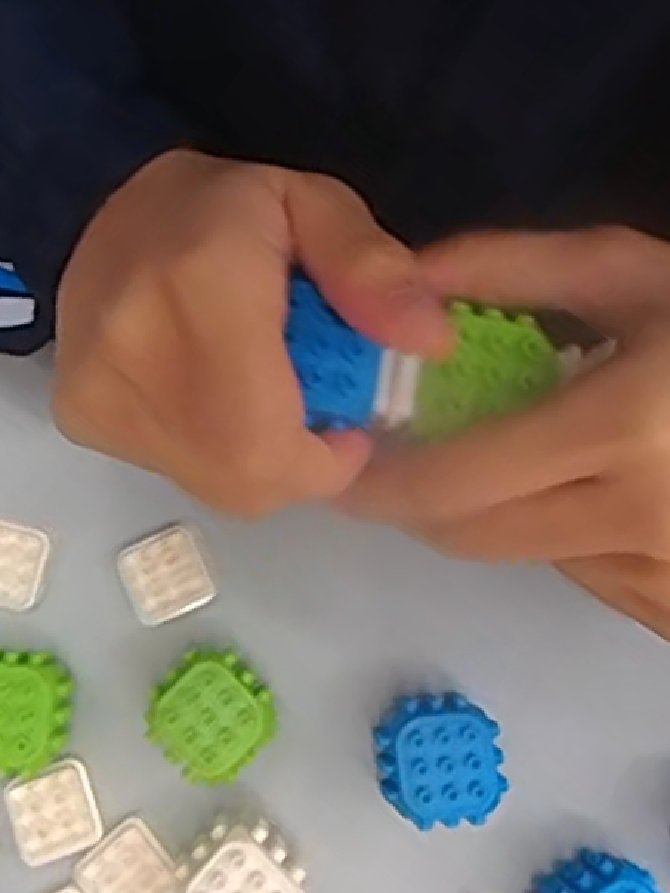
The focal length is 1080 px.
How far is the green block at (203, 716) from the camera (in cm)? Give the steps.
Edges: (166, 758), (256, 669)
Actual span: about 4.1 cm
Apparent span = sqrt((256 - 166)^2 + (758 - 669)^2) = 127 px
Depth = focal length * actual span / apparent span = 1080 * 4.1 / 127 = 34.9 cm
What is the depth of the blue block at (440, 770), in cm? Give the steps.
Edges: (429, 692), (429, 830)
Actual span: about 4.4 cm
Apparent span = 830 - 692 = 138 px
Depth = focal length * actual span / apparent span = 1080 * 4.4 / 138 = 34.4 cm
